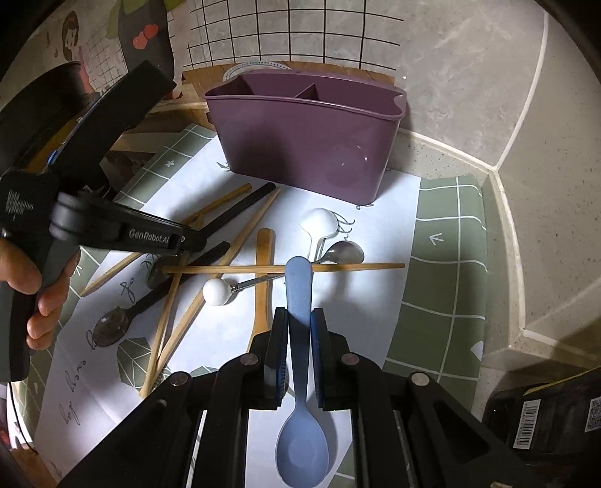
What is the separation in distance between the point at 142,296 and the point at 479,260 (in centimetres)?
29.9

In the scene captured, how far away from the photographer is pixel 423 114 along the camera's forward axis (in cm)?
18.7

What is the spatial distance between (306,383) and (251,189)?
0.644 ft

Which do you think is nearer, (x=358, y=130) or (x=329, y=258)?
(x=358, y=130)

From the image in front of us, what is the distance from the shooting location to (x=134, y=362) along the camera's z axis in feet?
0.46

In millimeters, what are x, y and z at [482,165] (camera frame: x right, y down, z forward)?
(210, -102, 188)

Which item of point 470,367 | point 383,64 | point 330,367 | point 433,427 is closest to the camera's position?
point 433,427

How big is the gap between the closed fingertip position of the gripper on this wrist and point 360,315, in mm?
57

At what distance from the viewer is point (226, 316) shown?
16.5 centimetres

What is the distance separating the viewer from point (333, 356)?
79 mm

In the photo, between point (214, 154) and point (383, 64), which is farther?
point (214, 154)

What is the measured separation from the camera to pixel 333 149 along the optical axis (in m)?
0.18

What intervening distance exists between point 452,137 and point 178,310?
32.1 cm

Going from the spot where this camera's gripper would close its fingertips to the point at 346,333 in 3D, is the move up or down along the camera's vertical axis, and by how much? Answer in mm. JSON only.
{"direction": "down", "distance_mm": 21}

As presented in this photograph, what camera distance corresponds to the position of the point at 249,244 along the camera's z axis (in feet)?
0.66

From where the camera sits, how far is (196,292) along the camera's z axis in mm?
176

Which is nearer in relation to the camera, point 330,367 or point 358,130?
point 330,367

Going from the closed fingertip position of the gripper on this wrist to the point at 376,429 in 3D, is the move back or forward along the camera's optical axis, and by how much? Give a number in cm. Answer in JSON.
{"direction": "back", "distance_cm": 8.6}

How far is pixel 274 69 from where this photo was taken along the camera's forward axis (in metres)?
0.20

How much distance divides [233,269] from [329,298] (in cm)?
8.0

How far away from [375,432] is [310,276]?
0.233ft

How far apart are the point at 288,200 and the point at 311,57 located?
0.17 metres

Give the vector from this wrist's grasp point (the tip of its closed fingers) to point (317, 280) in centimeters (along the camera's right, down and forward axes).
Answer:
(1.3, -1.6, 5.1)

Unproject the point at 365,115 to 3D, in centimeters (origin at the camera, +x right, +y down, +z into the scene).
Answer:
(4.7, -9.9, 13.9)

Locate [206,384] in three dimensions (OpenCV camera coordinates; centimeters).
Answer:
(-3.3, 4.6, 6.6)

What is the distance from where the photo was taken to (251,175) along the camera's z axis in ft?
0.81

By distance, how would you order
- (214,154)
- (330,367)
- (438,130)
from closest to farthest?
(330,367) < (438,130) < (214,154)
